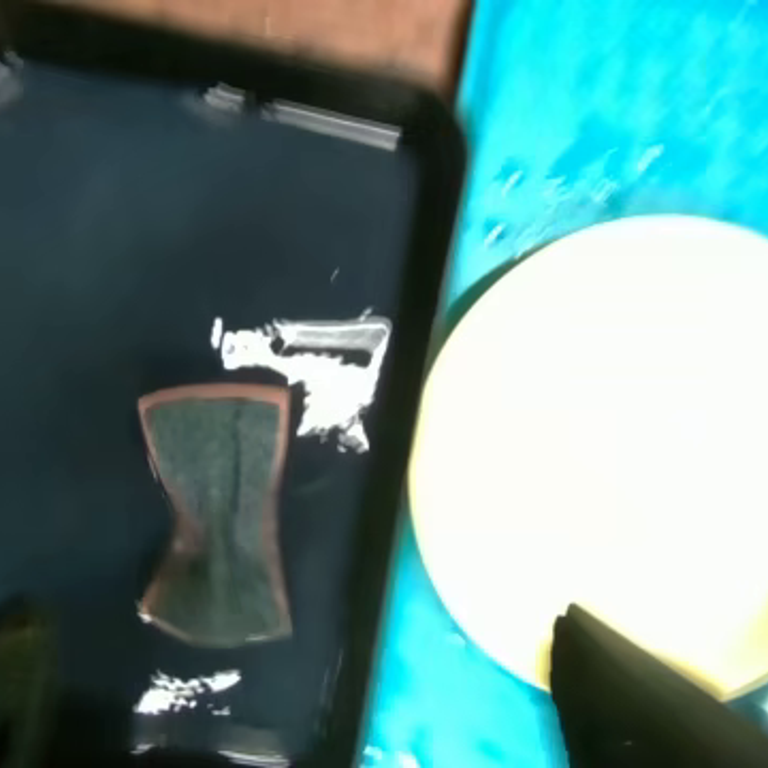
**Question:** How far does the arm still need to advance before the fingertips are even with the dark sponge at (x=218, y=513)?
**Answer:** 135 mm ahead.

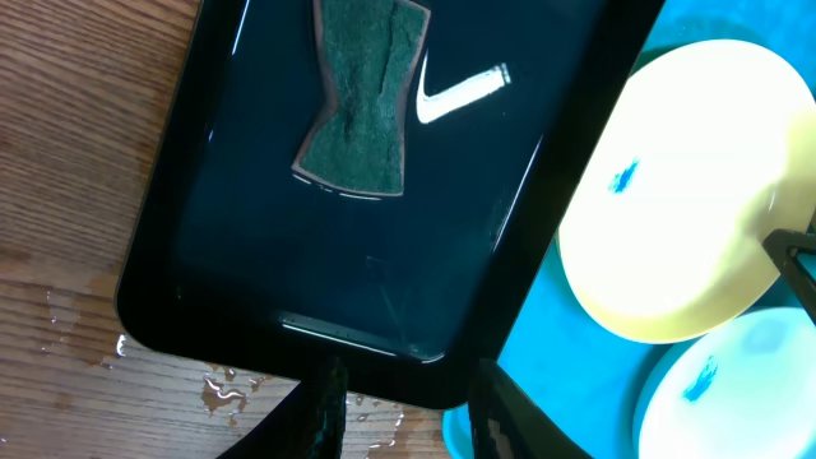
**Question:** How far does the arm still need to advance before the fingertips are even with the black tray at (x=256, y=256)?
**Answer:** 123 mm ahead.

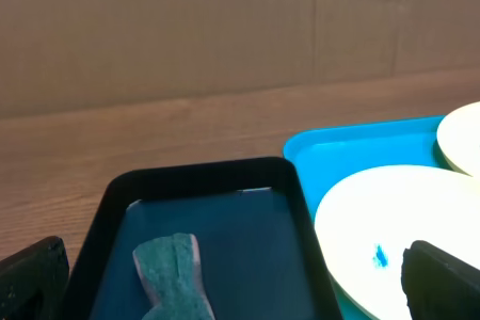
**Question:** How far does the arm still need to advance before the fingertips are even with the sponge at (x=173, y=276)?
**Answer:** 115 mm ahead.

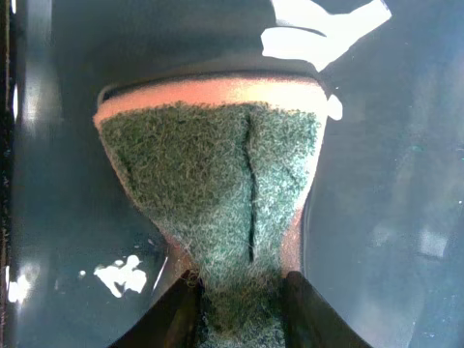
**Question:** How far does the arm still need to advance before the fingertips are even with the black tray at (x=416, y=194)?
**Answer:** 20 mm ahead.

